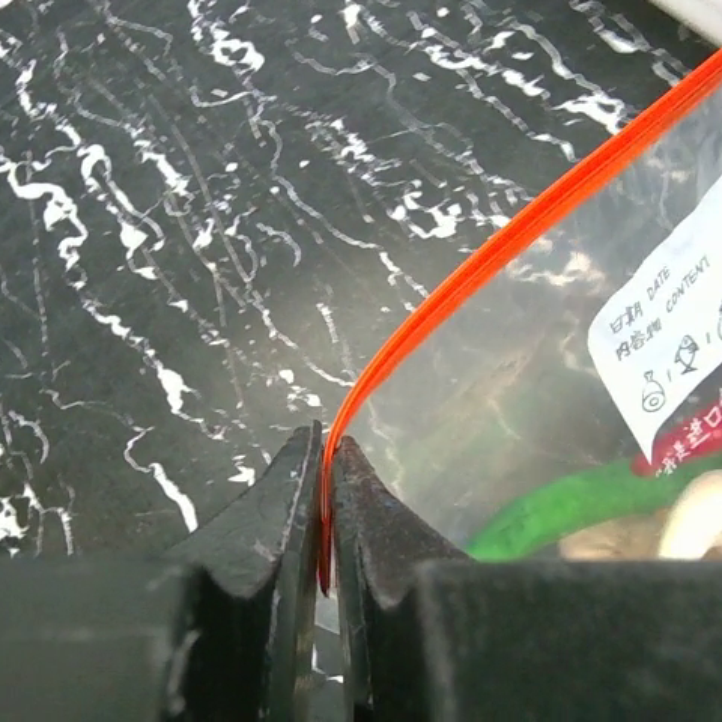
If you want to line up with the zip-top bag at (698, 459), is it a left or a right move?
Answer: Right
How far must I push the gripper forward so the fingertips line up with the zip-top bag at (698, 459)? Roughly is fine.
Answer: 3 centimetres
